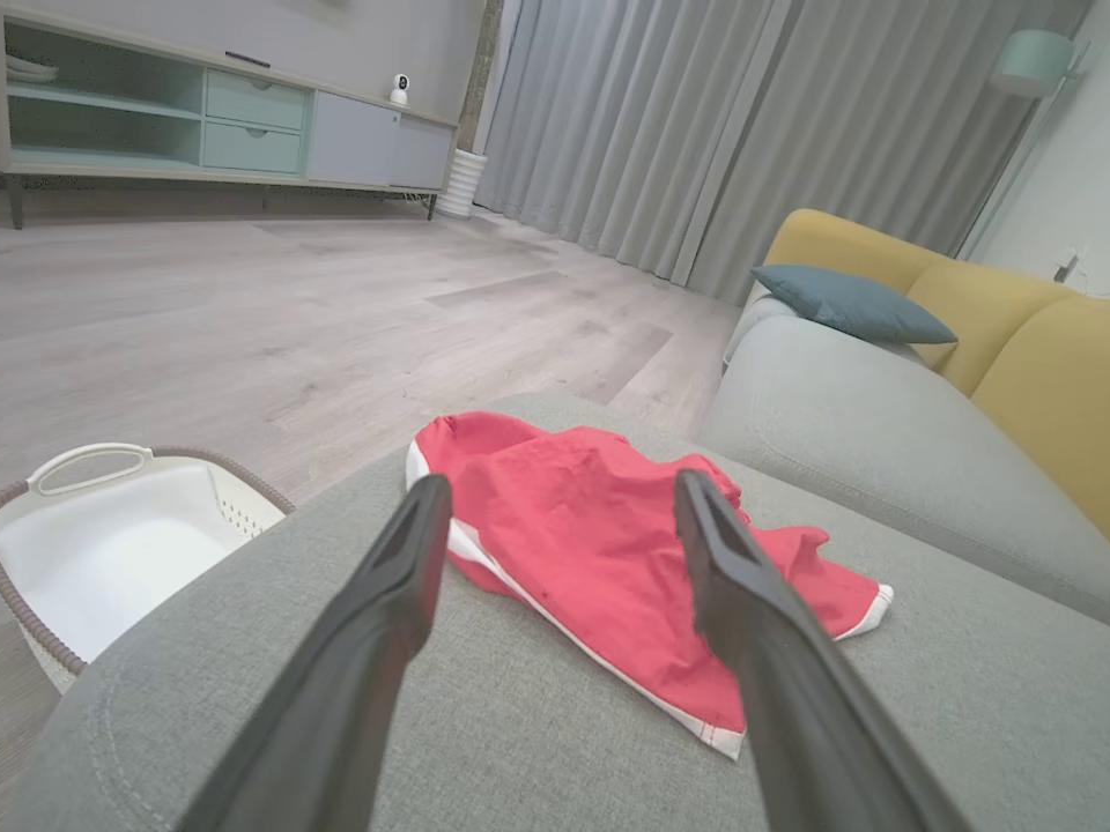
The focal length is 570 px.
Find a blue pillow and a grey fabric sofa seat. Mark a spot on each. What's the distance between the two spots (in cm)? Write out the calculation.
Blue pillow: at (843, 302), depth: about 164.2 cm
Grey fabric sofa seat: at (1074, 732), depth: about 30.9 cm
Gap in the image plane: about 78.7 cm
Depth gap = 164.2 - 30.9 = 133.3 cm
Straight-line distance = sqrt(gap in the image plane^2 + depth gap^2) = sqrt(78.7^2 + 133.3^2) = 154.8 cm
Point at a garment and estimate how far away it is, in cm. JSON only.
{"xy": [565, 544], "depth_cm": 31.1}
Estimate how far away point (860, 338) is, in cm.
166.3
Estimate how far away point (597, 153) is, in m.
3.690
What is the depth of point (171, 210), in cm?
188.1
